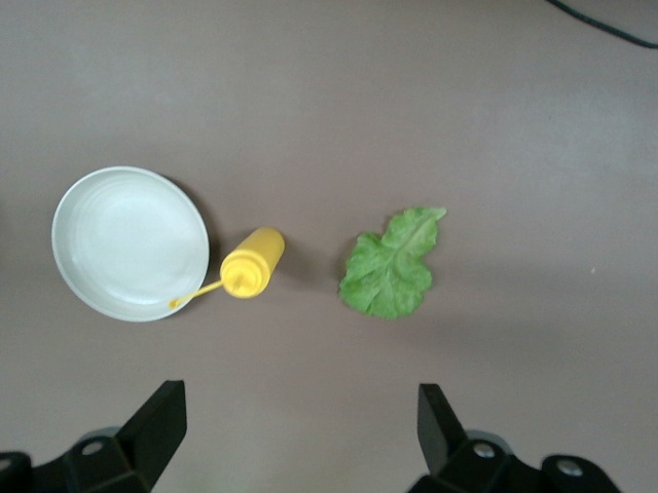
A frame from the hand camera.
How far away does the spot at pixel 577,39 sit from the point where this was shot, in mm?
463 mm
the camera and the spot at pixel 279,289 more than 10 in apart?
yep
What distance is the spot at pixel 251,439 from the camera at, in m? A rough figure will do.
0.59 m
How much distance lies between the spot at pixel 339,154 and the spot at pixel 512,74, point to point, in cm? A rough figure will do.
23 cm
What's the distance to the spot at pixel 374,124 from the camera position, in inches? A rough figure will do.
19 in
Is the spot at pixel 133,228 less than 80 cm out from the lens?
yep
